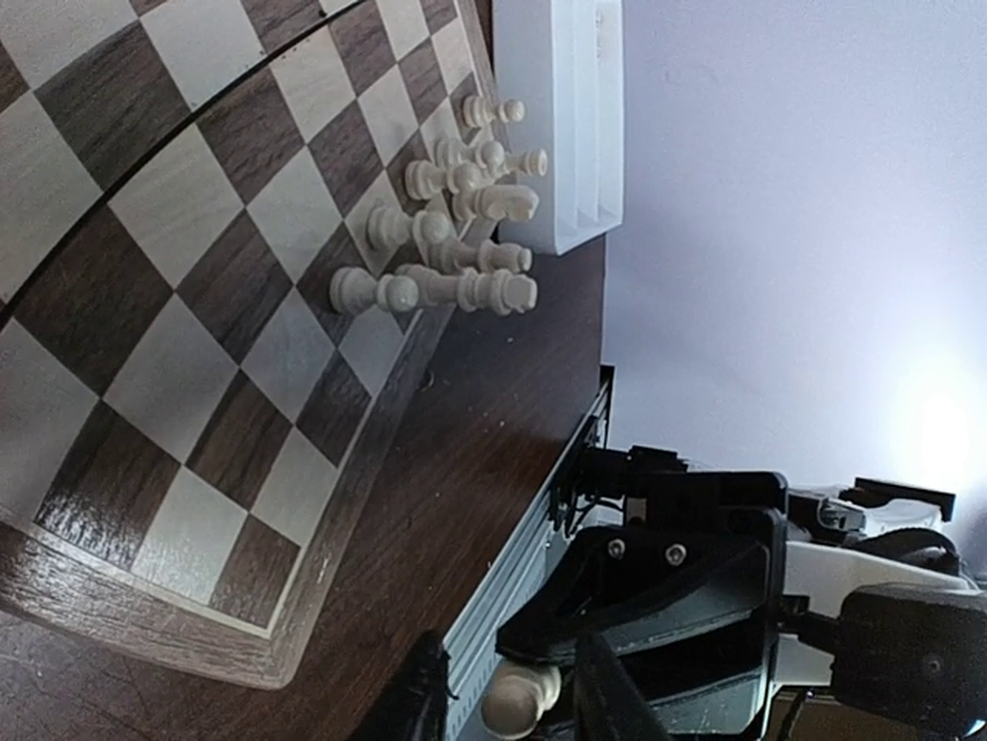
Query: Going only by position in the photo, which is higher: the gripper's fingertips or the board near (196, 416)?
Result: The board near (196, 416) is higher in the photo.
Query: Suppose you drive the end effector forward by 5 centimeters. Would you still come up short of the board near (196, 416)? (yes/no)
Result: No
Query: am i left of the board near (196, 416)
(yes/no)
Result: No
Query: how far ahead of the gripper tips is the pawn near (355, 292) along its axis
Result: I'd say 9.1 centimeters.
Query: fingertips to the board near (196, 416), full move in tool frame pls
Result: Go 8.0 centimeters left, 3.3 centimeters up and 3.8 centimeters forward.
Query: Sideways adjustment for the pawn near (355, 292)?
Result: My estimate is 5.0 centimeters left.
